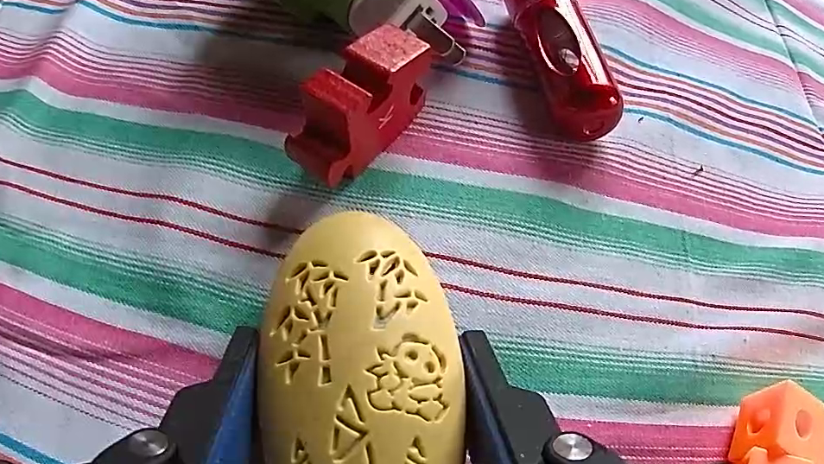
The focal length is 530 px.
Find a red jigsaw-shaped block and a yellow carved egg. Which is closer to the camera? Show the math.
Red jigsaw-shaped block: pixel (363, 109), depth: about 12.8 cm
Yellow carved egg: pixel (358, 374), depth: about 9.6 cm
Comparison: 9.6 < 12.8
Answer: yellow carved egg
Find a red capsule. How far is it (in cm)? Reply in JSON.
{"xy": [579, 85], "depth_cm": 15.2}
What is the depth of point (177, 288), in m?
0.128
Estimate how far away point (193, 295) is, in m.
0.128
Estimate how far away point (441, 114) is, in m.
0.166
